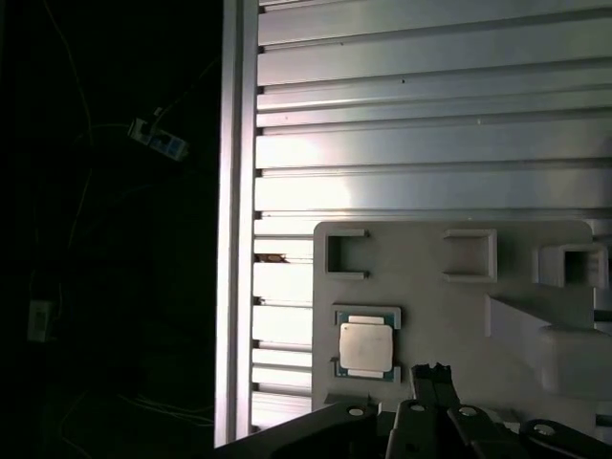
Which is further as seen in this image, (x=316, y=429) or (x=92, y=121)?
(x=92, y=121)

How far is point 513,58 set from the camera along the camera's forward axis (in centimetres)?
29.9

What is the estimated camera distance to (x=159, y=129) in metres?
1.408

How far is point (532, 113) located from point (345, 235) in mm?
175

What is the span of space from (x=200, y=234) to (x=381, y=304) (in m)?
1.128

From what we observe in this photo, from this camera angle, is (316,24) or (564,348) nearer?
(564,348)

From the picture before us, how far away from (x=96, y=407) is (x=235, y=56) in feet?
5.031

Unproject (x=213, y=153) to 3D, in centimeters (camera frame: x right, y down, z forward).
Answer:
(-32.4, -29.8, 135.3)

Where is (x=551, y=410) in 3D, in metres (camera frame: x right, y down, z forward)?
(0.183, 0.129, 0.278)

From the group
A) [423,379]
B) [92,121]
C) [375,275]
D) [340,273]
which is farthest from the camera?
[92,121]

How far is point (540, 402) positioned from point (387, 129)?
24.2 cm

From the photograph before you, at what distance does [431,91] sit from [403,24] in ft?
0.212

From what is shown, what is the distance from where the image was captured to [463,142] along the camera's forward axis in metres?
0.305

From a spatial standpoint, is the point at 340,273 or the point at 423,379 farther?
the point at 340,273

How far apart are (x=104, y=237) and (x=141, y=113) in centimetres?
49.4

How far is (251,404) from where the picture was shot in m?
0.334

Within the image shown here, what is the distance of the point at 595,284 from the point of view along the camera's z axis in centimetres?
24.9

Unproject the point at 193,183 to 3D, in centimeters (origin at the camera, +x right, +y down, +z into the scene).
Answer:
(-39.9, -19.3, 136.3)

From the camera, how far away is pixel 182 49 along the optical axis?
55.12 inches

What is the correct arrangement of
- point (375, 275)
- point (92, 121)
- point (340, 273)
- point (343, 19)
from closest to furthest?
point (340, 273) < point (375, 275) < point (343, 19) < point (92, 121)

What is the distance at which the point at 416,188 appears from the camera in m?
0.313

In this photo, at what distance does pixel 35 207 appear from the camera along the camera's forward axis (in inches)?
60.38

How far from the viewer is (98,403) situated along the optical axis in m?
1.423
